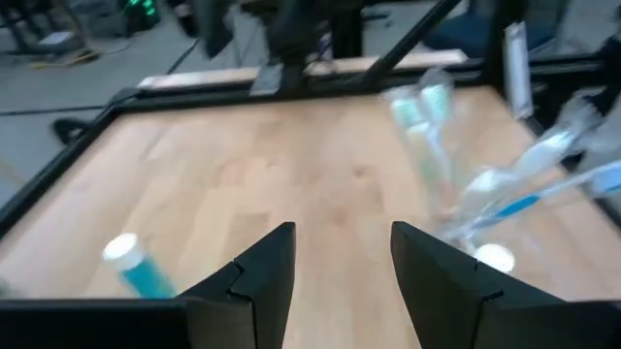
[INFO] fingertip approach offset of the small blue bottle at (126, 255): 120 mm
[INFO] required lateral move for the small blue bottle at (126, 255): Left
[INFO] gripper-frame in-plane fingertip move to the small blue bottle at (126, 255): Left 163 mm, down 91 mm
